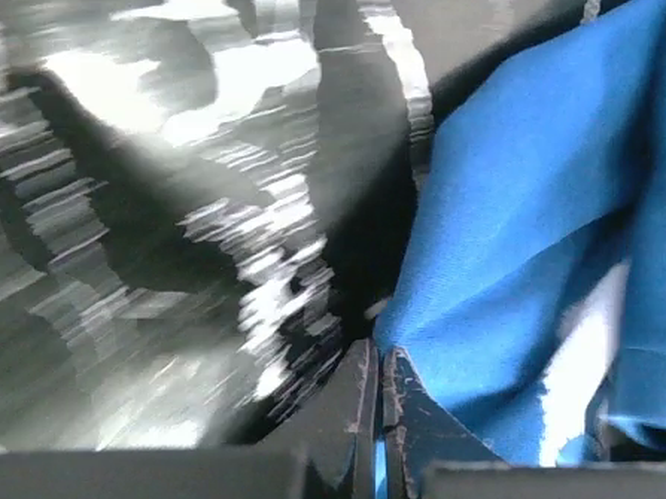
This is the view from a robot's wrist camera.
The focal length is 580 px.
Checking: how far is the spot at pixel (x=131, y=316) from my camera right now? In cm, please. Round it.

Measured from the camera, the spot at pixel (x=131, y=316) is 13 cm away.

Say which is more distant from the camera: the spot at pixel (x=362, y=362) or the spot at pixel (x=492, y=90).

Between the spot at pixel (x=362, y=362) and the spot at pixel (x=492, y=90), the greater distance from the camera belongs to the spot at pixel (x=492, y=90).

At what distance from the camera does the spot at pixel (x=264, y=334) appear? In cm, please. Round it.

The distance from the camera to the spot at pixel (x=264, y=334) is 15 cm.

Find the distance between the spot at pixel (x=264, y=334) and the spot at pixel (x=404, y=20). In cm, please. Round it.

The 3D distance between the spot at pixel (x=264, y=334) and the spot at pixel (x=404, y=20) comes to 8 cm.

